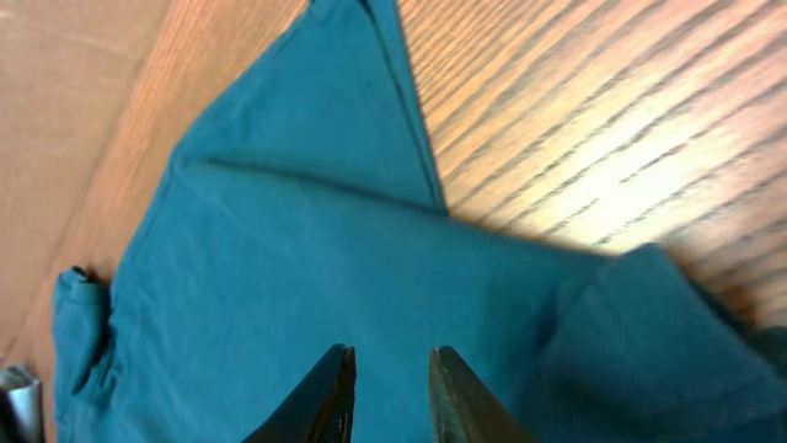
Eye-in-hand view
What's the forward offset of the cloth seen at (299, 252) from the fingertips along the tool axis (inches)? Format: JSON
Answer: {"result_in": 4.7}
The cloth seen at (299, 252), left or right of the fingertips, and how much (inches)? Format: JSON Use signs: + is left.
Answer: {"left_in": 2.0}
